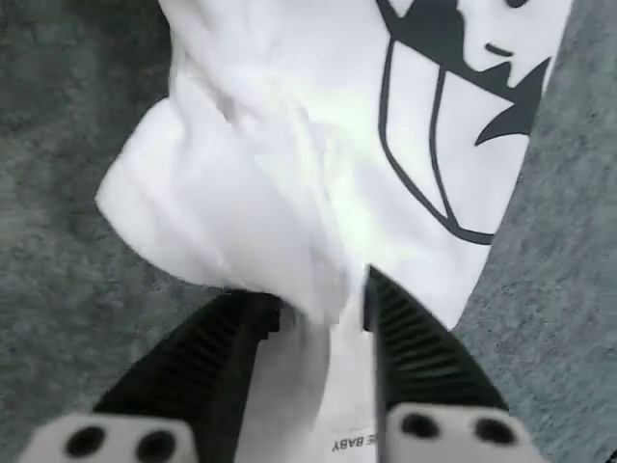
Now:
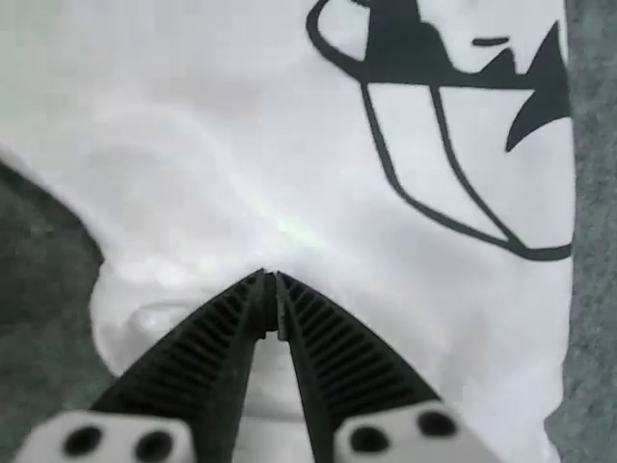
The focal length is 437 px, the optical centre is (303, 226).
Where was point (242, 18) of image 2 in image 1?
out of view
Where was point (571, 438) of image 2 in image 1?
hidden
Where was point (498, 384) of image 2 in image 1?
hidden
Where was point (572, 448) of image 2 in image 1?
hidden
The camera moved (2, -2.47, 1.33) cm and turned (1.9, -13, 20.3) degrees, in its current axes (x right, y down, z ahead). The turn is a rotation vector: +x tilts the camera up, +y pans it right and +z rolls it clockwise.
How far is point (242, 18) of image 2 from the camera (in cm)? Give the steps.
Match in image 1: out of view, so can't triangulate
Depth ≈ 12.4 cm
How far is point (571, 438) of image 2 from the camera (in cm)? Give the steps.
Match in image 1: hidden, so can't triangulate
Depth ≈ 19.5 cm
